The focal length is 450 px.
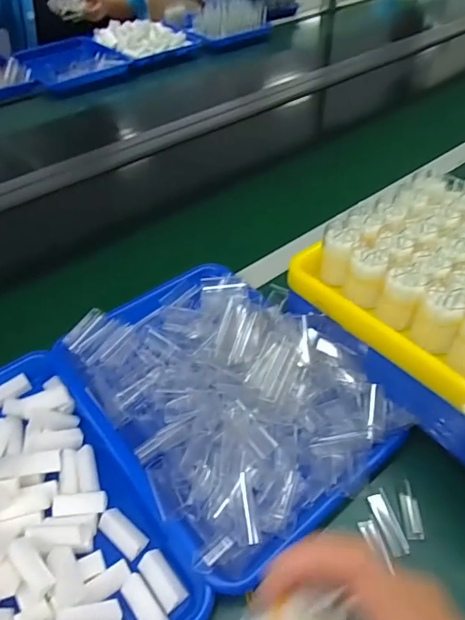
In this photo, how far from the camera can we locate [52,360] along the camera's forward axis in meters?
0.508

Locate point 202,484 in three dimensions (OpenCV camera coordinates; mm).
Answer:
(-27, 154, 399)

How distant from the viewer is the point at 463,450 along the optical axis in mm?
406

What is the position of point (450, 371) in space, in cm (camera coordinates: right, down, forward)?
(18.9, 5.3, 39.4)

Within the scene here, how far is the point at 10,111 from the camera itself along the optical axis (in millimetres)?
1194

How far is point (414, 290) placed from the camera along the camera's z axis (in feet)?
1.359

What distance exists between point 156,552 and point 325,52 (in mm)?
1909

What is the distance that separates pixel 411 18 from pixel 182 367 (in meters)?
2.525

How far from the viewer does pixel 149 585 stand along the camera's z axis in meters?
0.370

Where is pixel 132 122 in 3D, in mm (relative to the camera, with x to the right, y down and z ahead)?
(-345, -646, 1562)

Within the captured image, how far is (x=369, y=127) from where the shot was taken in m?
1.210

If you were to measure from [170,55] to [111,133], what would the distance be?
360 millimetres

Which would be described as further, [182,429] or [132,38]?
[132,38]

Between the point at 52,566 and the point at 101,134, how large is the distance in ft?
4.778

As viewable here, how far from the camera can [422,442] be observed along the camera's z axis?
1.495ft

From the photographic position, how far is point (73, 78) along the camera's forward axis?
119.2 cm

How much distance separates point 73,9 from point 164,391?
4.699ft

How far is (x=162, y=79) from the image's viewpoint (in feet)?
4.667

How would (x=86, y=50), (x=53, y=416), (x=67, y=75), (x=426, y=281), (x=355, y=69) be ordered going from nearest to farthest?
(x=426, y=281) < (x=53, y=416) < (x=67, y=75) < (x=86, y=50) < (x=355, y=69)

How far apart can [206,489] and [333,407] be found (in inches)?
5.74

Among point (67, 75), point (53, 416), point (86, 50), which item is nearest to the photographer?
point (53, 416)

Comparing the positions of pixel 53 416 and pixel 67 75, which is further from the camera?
pixel 67 75

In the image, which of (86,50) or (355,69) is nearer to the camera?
(86,50)
